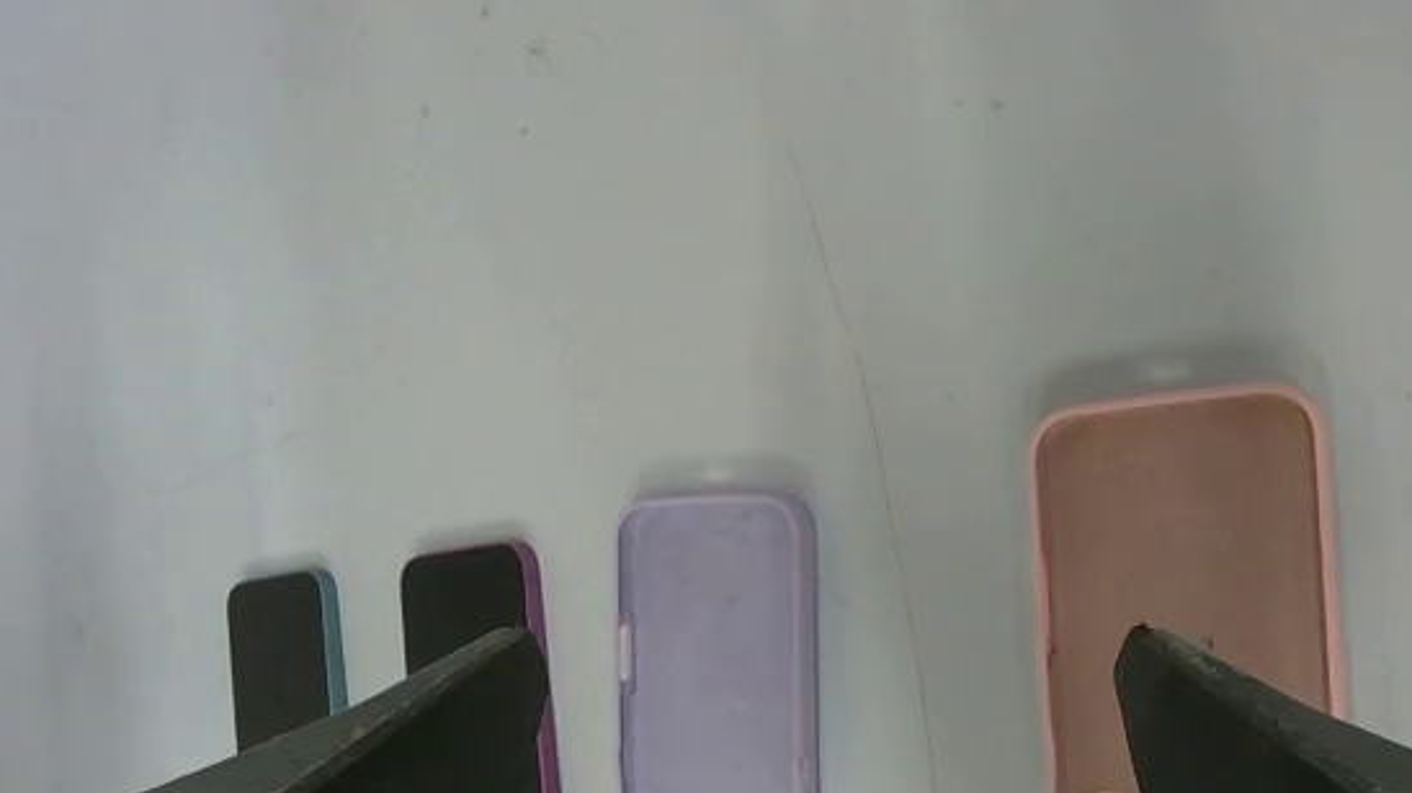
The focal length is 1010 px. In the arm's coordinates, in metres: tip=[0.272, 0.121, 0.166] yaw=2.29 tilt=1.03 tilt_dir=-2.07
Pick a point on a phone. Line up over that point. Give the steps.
Phone: at (467, 593)
Where the gripper would land: (1105, 617)
Error right in the image ≈ -0.247 m
Error up in the image ≈ 0.006 m
Image right, in the arm's axes = (cos(yaw), sin(yaw)) = (cos(2.29), sin(2.29)) = (-0.659, 0.752)
Image up, in the arm's axes = (-sin(yaw), cos(yaw)) = (-0.752, -0.659)
Move = error right × image right + error up × image up = -0.247 × (-0.659, 0.752) + 0.006 × (-0.752, -0.659) = (0.158, -0.190) m
Target = tip + move = (0.272, 0.121) + (0.158, -0.190) = (0.430, -0.069) m
Distance to move = √(0.158² + (-0.190)²) = 0.247 m
Lined up before moving (within 0.02 m)? 0.247 ≥ 0.02, so no
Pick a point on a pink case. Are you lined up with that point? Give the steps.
Pink case: at (1181, 505)
Where the gripper would land: (1105, 617)
Error right in the image ≈ 0.021 m
Error up in the image ≈ 0.030 m
Image right, in the arm's axes = (cos(yaw), sin(yaw)) = (cos(2.29), sin(2.29)) = (-0.659, 0.752)
Image up, in the arm's axes = (-sin(yaw), cos(yaw)) = (-0.752, -0.659)
Move = error right × image right + error up × image up = 0.021 × (-0.659, 0.752) + 0.030 × (-0.752, -0.659) = (-0.036, -0.004) m
Target = tip + move = (0.272, 0.121) + (-0.036, -0.004) = (0.236, 0.117) m
Distance to move = √((-0.036)² + (-0.004)²) = 0.036 m
Lined up (within 0.02 m)? 0.036 ≥ 0.02, so no
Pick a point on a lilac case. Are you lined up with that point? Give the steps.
Lilac case: at (717, 570)
Where the gripper would land: (1105, 617)
Error right in the image ≈ -0.130 m
Error up in the image ≈ 0.014 m
Image right, in the arm's axes = (cos(yaw), sin(yaw)) = (cos(2.29), sin(2.29)) = (-0.659, 0.752)
Image up, in the arm's axes = (-sin(yaw), cos(yaw)) = (-0.752, -0.659)
Move = error right × image right + error up × image up = -0.130 × (-0.659, 0.752) + 0.014 × (-0.752, -0.659) = (0.075, -0.107) m
Target = tip + move = (0.272, 0.121) + (0.075, -0.107) = (0.347, 0.014) m
Distance to move = √(0.075² + (-0.107)²) = 0.131 m
Lined up (within 0.02 m)? 0.131 ≥ 0.02, so no
